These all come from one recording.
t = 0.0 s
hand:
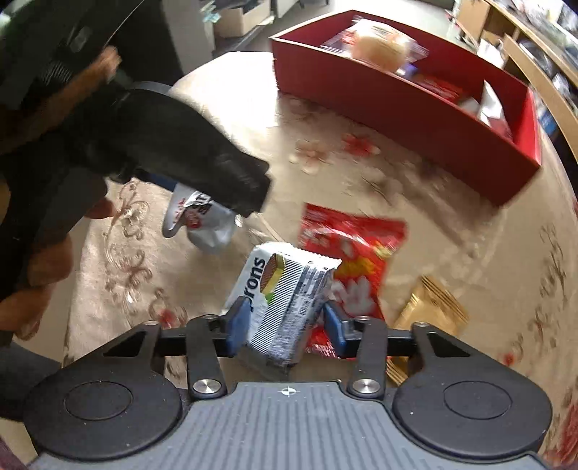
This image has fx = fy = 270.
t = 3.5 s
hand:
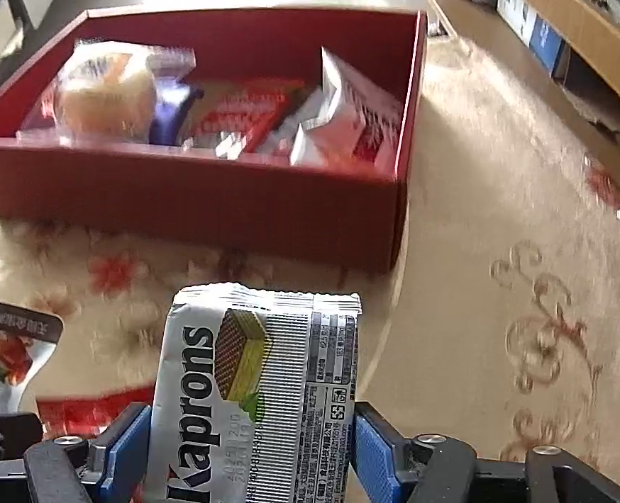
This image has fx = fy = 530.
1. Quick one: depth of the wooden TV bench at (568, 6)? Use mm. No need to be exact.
485 millimeters
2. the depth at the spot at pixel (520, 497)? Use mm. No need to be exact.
82 millimeters
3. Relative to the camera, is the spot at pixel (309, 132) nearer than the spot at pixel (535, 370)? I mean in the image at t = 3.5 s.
no
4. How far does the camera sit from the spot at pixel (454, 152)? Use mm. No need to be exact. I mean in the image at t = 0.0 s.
208 millimeters
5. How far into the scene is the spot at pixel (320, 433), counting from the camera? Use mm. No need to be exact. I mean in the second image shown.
125 millimeters
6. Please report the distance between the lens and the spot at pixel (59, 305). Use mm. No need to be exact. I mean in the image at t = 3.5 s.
281 millimeters
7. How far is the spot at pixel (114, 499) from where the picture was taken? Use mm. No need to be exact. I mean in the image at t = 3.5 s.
86 millimeters
